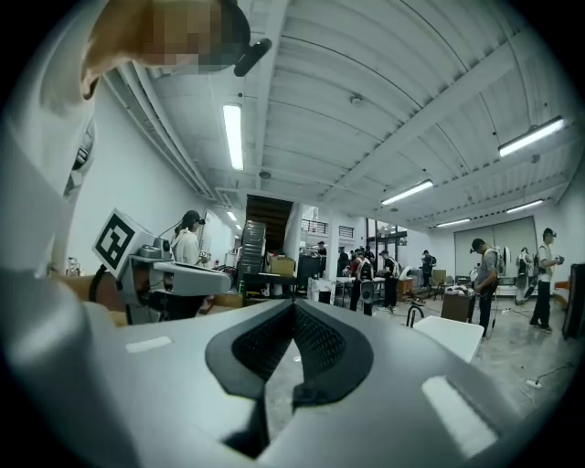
In this picture, how far from the camera is pixel (295,138), in metres? Number only.
1.74

Please report the distance between the lens and pixel (260,122). I need it in metres. Number only.
1.29

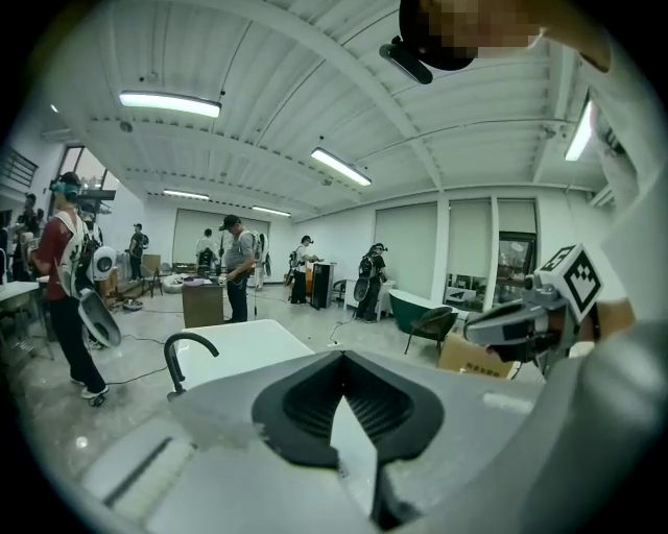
In this picture, how far from the camera is pixel (433,258), in metres? Number only.
2.76

Please report the distance between the lens and pixel (372,341). I need it in metres. Number only.
2.13

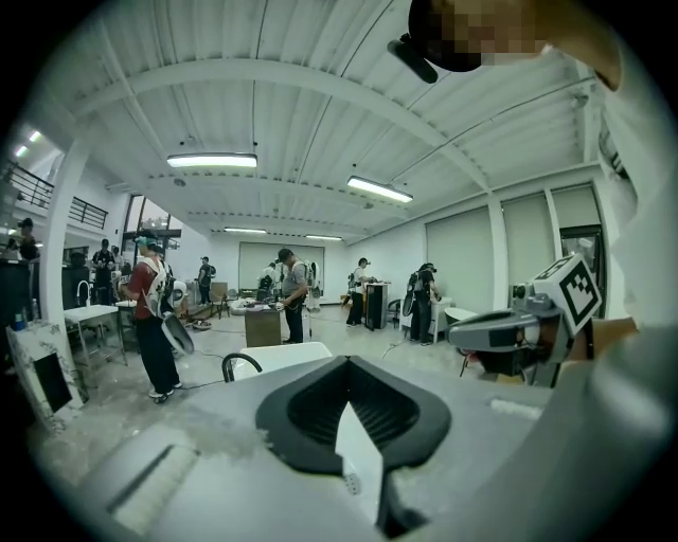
In this picture, how far from the camera is pixel (481,201), in metres? Number only.
2.10

Please report the distance between the lens and pixel (471,245). I need it in metres. Number only.
2.44

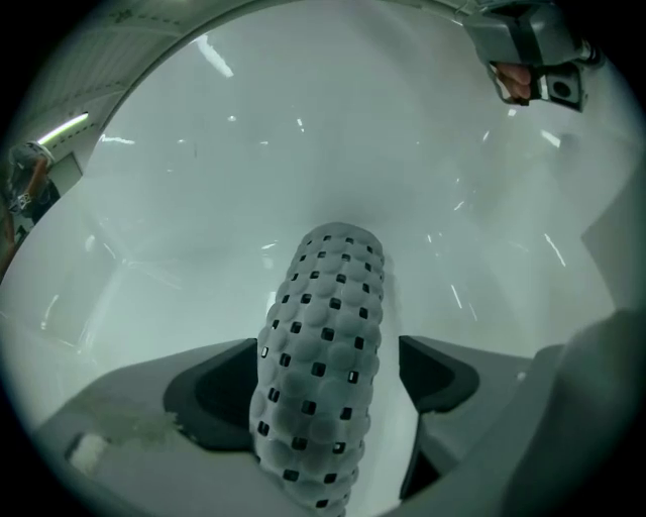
In this picture, how far from the camera is pixel (261,126), in metres? Number only.
0.20

